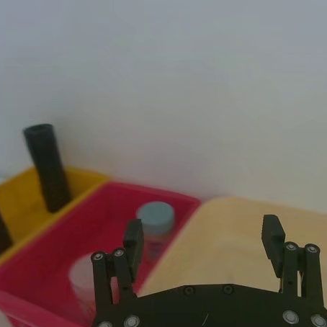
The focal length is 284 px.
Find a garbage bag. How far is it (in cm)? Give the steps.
Position in the image: (46, 168)
Edges: (36, 171), (62, 163)
Span in the image = sqrt((62 - 36)**2 + (171 - 163)**2) = 27 px
Actual span ~ 4.5 cm
Depth = focal length * actual span / span in the image = 284 * 4.5 / 27 = 47.3 cm
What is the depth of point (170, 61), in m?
0.37
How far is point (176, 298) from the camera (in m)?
0.11
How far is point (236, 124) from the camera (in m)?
0.38
